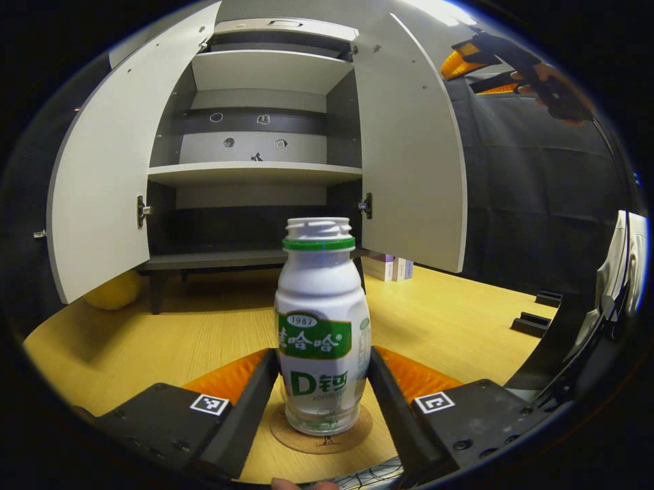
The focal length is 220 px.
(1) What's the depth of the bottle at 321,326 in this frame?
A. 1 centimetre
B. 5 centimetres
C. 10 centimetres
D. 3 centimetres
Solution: C. 10 centimetres
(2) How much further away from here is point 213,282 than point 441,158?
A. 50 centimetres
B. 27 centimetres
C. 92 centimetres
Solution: B. 27 centimetres
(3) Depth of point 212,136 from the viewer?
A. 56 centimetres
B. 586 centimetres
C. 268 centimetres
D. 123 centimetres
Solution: A. 56 centimetres
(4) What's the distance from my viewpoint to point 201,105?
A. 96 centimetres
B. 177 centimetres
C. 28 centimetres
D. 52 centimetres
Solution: D. 52 centimetres
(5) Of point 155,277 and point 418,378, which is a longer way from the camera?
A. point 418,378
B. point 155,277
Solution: B. point 155,277
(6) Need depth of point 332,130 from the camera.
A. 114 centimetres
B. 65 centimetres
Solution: B. 65 centimetres
